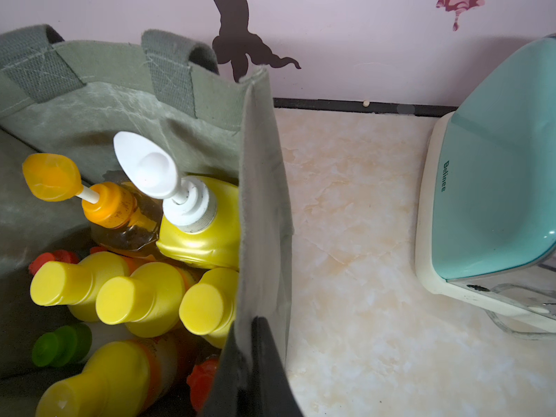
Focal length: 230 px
(1) So how far away from us is the green cap at (60, 344) in this picture? A rough figure will do.
Solution: ~18 centimeters
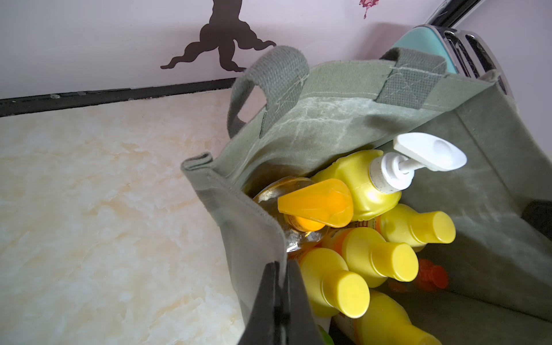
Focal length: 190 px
(2) So how far away from us is the yellow pump bottle at (358, 182) in this picture? A rough figure will do.
Solution: ~20 centimeters
